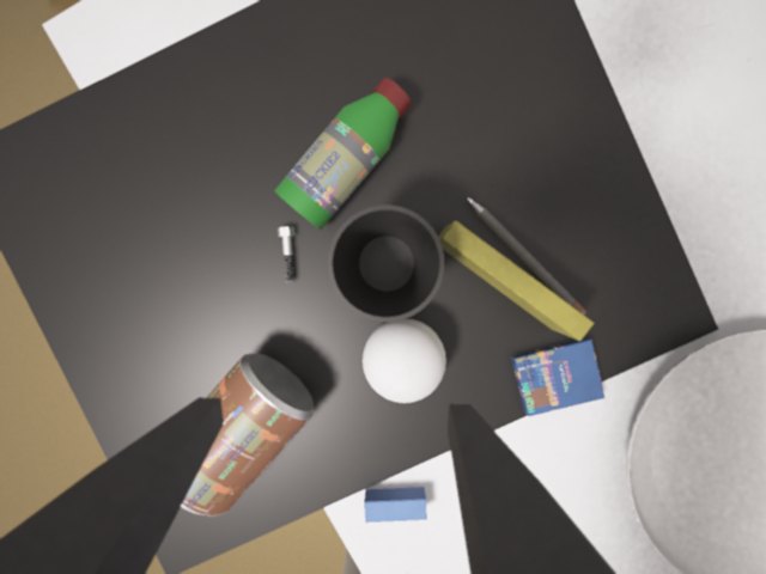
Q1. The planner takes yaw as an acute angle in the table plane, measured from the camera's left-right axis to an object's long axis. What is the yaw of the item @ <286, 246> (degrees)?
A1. 86

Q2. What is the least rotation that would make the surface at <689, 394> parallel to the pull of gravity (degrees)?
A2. 90

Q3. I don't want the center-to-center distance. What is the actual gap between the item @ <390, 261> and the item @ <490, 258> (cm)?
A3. 1.2

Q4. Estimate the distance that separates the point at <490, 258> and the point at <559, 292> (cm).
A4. 9.2

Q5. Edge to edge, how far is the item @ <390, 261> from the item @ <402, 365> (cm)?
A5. 1.5

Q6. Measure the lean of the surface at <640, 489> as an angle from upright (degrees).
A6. 62

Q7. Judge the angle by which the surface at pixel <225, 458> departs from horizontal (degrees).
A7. 11

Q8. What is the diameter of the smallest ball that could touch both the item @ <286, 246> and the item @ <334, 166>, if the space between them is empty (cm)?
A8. 1.4

